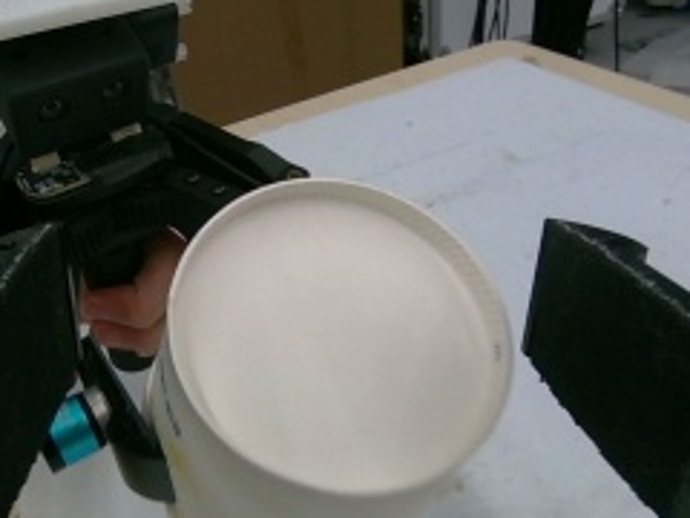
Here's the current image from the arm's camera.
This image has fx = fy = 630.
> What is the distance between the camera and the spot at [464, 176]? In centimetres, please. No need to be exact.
47
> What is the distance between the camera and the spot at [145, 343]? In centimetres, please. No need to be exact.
24
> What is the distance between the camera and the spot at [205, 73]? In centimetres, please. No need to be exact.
183
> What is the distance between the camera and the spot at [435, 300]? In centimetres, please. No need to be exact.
11
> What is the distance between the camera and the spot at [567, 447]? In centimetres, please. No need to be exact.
28
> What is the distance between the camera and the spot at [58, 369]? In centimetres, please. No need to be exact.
9
